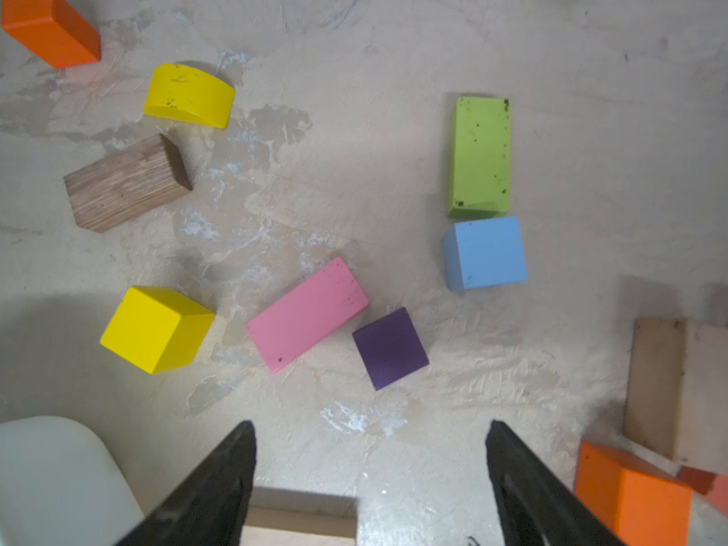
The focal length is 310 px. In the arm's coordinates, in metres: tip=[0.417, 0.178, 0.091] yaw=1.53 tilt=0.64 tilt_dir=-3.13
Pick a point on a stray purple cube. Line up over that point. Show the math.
Stray purple cube: pixel (390, 346)
Going straight down, the gripper lands at: (379, 395)
Gap right in the image ≈ 0.006 m
Gap up in the image ≈ 0.025 m
Image right, in the arm's axes = (cos(yaw), sin(yaw)) = (cos(1.53), sin(1.53)) = (0.041, 0.999)
Image up, in the arm's axes = (-sin(yaw), cos(yaw)) = (-0.999, 0.041)
Move = gap right * image right + gap up * image up = 0.006 * (0.041, 0.999) + 0.025 * (-0.999, 0.041) = (-0.025, 0.007) m
Goal = tip + move = (0.417, 0.178) + (-0.025, 0.007) = (0.392, 0.185) m
Distance to move = sqrt((-0.025)^2 + 0.007^2) = 0.026 m
Lined up before moving (within 0.02 m)? 0.026 >= 0.02, so no
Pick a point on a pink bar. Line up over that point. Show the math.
Pink bar: pixel (306, 314)
Going straight down, the gripper lands at: (379, 395)
Gap right in the image ≈ -0.038 m
Gap up in the image ≈ 0.040 m
Image right, in the arm's axes = (cos(yaw), sin(yaw)) = (cos(1.53), sin(1.53)) = (0.041, 0.999)
Image up, in the arm's axes = (-sin(yaw), cos(yaw)) = (-0.999, 0.041)
Move = gap right * image right + gap up * image up = -0.038 * (0.041, 0.999) + 0.040 * (-0.999, 0.041) = (-0.042, -0.036) m
Goal = tip + move = (0.417, 0.178) + (-0.042, -0.036) = (0.375, 0.142) m
Distance to move = sqrt((-0.042)^2 + (-0.036)^2) = 0.055 m
Lined up before moving (within 0.02 m)? 0.055 >= 0.02, so no
